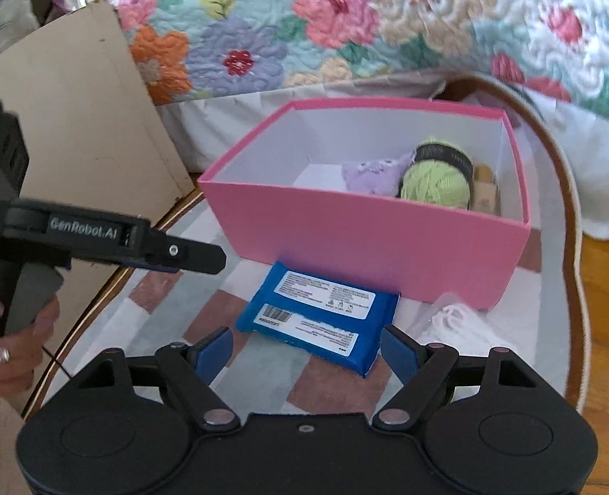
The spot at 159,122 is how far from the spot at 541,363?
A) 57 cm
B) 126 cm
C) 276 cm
A)
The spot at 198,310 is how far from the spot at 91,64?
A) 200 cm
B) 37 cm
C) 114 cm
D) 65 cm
B)
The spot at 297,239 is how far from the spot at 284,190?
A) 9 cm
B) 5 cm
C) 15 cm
B)
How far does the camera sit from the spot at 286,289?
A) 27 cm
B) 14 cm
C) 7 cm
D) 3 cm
A)
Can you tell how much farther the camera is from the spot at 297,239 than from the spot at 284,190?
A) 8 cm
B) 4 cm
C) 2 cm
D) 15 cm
B)
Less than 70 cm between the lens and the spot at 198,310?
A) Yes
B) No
A)
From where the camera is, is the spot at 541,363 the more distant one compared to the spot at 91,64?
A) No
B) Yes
A)
